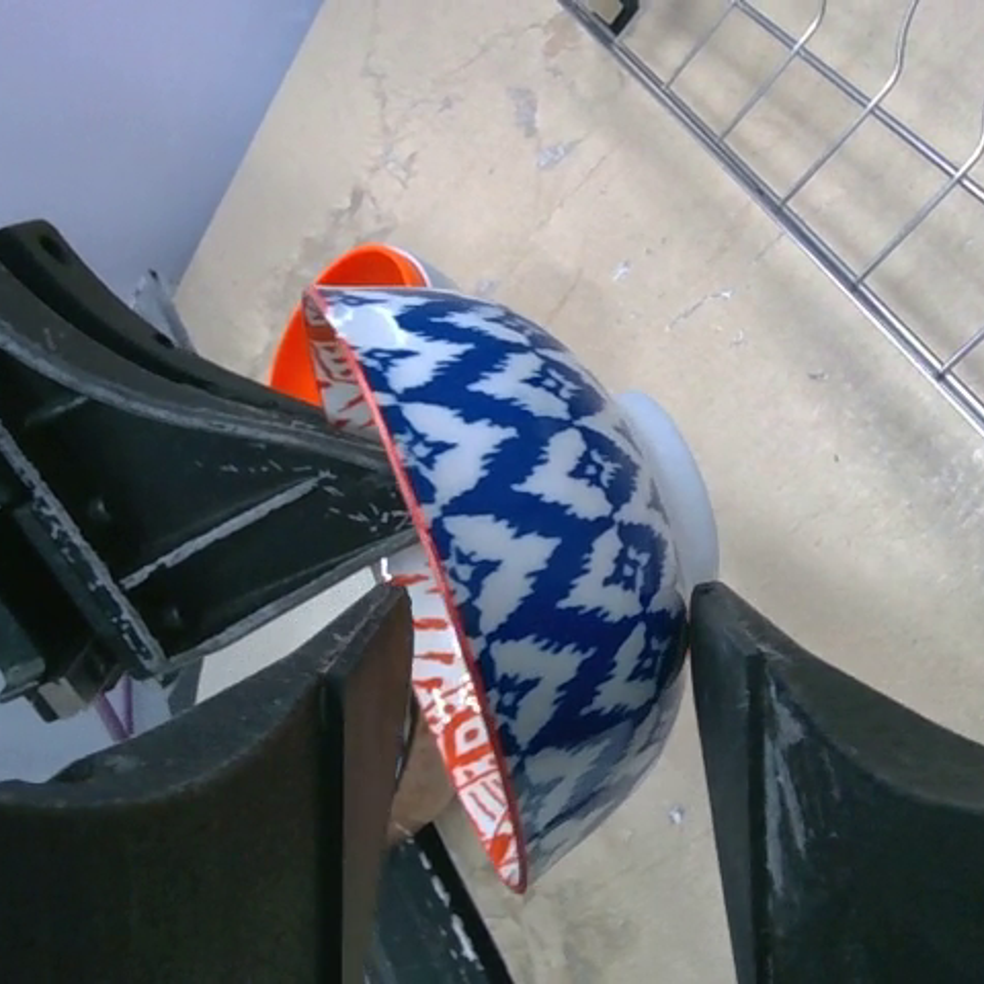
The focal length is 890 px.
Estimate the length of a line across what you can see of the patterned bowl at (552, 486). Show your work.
Actual size ≈ 8.4 cm
Edges: (466, 297), (625, 793)
Apparent size = √((625 - 466)² + (793 - 297)²) = 521 px
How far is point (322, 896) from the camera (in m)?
0.089
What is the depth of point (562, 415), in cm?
13.2
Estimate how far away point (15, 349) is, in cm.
17.2
